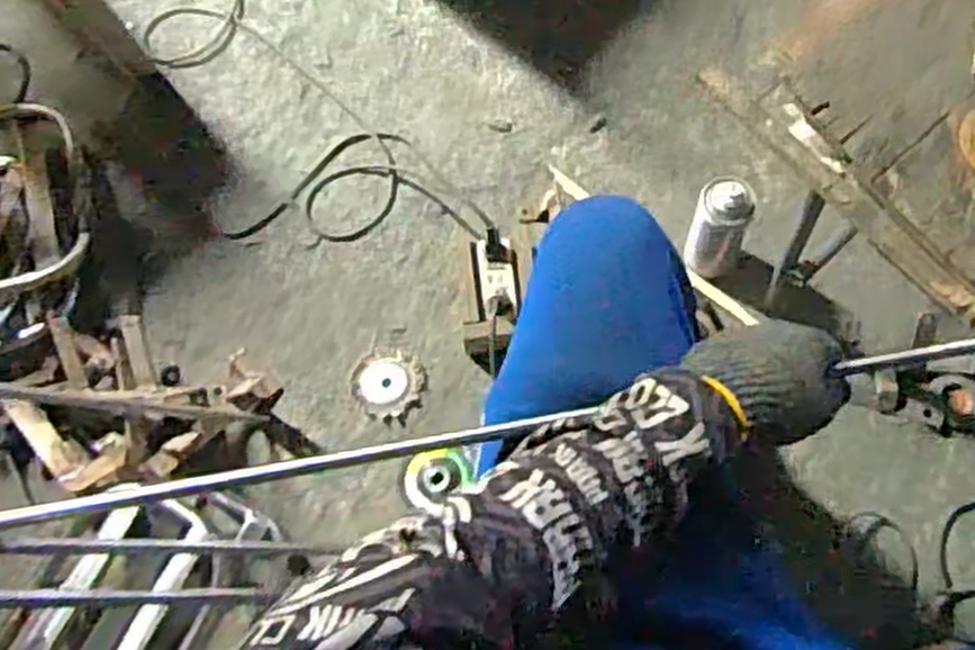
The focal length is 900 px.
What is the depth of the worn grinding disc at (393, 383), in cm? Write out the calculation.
Edges: (351, 385), (425, 385)
Actual size ≈ 9.3 cm
Apparent size = 425 - 351 = 74 px
Distance from the camera = focal length * actual size / apparent size = 900 * 9.3 / 74 = 113.1 cm
